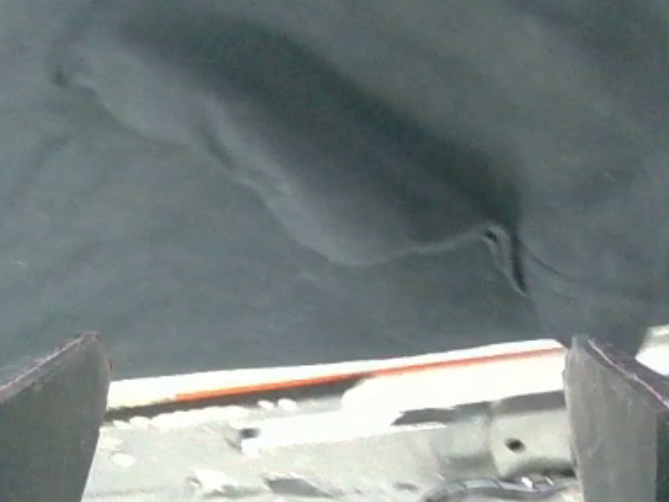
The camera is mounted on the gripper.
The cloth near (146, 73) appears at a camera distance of 242 millimeters.
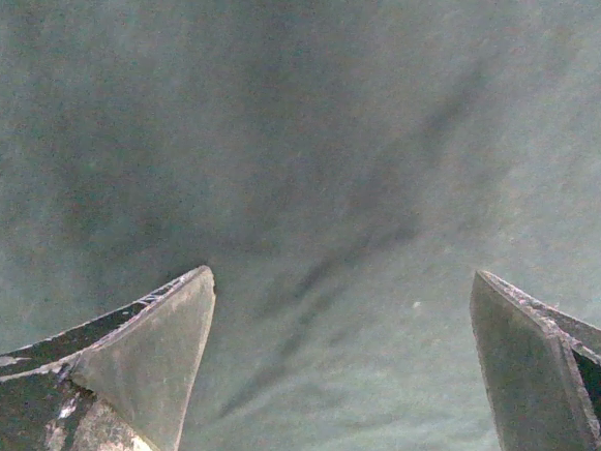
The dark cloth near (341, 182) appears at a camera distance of 156 millimeters.
